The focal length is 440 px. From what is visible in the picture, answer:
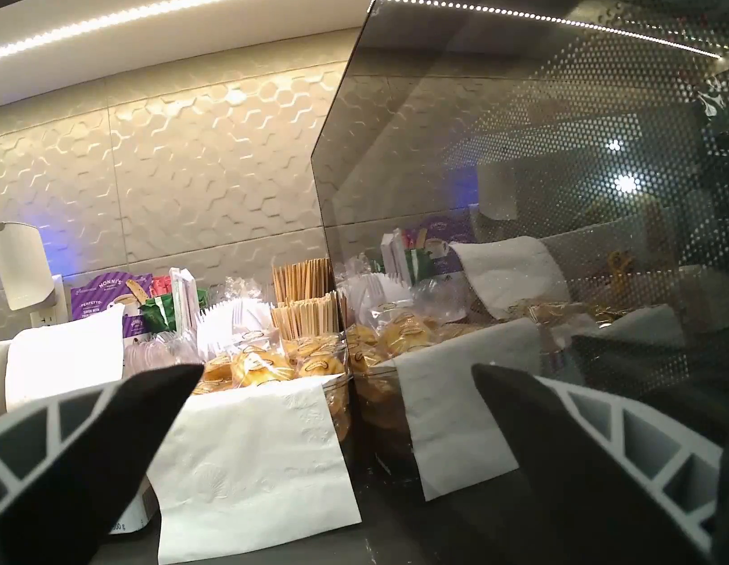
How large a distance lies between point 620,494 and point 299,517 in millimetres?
311

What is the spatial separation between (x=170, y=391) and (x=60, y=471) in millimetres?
34

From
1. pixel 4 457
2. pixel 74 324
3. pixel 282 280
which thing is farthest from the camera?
pixel 282 280

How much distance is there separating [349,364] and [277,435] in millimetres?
93

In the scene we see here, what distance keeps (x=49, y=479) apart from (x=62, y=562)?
0.02m

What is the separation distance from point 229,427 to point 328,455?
0.270 feet

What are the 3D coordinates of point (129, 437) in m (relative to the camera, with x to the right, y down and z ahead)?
(-0.049, 0.033, 0.087)

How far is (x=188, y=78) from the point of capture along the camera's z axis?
74.7 cm

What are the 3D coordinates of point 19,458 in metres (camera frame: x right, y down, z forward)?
(-0.058, 0.031, 0.065)

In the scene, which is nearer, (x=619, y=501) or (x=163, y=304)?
(x=619, y=501)

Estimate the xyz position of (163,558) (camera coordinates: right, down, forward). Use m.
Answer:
(-0.153, 0.216, 0.313)

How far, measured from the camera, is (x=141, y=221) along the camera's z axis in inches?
29.01

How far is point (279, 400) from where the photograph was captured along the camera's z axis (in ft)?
1.15

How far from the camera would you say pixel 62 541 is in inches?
2.64

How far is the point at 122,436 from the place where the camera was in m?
0.08

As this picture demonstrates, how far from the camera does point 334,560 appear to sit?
0.29 meters

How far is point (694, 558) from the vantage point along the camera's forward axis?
0.05 m

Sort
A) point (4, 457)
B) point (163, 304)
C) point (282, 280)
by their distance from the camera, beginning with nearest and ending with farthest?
1. point (4, 457)
2. point (163, 304)
3. point (282, 280)

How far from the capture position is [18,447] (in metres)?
0.07

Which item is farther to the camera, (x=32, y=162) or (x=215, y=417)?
(x=32, y=162)

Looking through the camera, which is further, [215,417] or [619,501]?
[215,417]

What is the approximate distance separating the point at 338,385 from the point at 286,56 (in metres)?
0.65

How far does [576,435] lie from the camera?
8.0 centimetres
